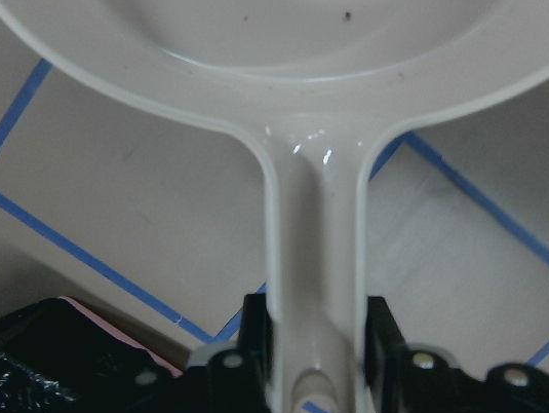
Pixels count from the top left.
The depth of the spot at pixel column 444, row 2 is 177 millimetres.
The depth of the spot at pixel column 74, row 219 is 379 millimetres.
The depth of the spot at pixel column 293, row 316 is 147 millimetres.
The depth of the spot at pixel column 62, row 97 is 354 millimetres.
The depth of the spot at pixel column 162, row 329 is 394 millimetres.
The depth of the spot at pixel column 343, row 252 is 146 millimetres.
